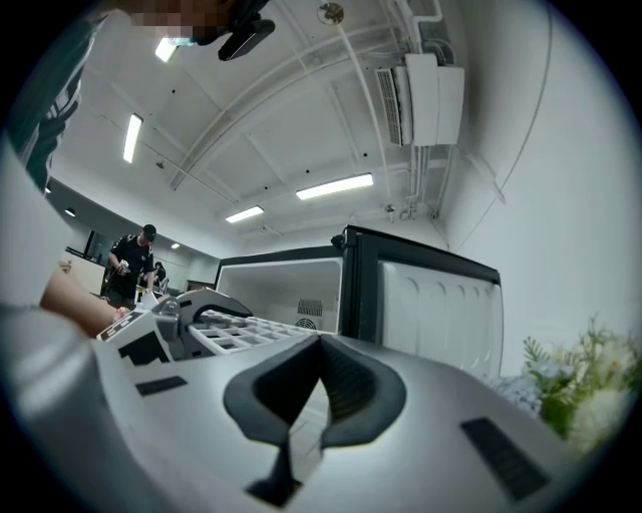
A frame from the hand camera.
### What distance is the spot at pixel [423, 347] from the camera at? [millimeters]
159mm

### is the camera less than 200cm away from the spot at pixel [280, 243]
No

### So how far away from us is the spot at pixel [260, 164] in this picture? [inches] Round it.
99in

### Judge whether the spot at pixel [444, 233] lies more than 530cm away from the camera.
No

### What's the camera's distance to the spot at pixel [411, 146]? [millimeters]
1637mm

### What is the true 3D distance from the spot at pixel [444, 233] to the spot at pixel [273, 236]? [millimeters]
4504mm

